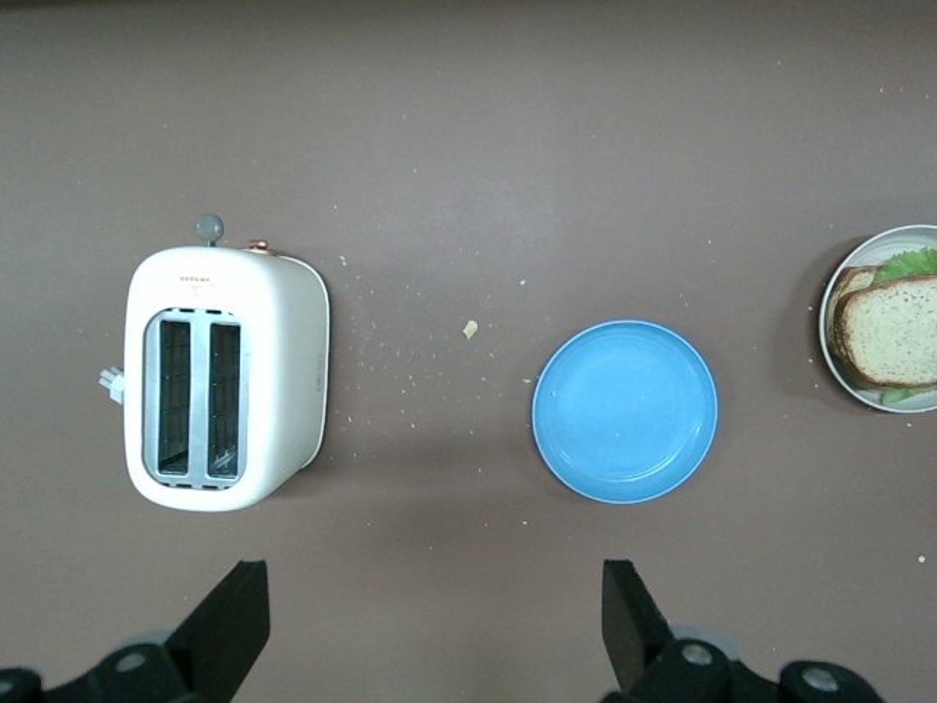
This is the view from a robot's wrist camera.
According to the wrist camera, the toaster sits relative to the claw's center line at 7 mm up.
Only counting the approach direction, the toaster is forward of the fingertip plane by 323 mm.
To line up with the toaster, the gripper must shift left.
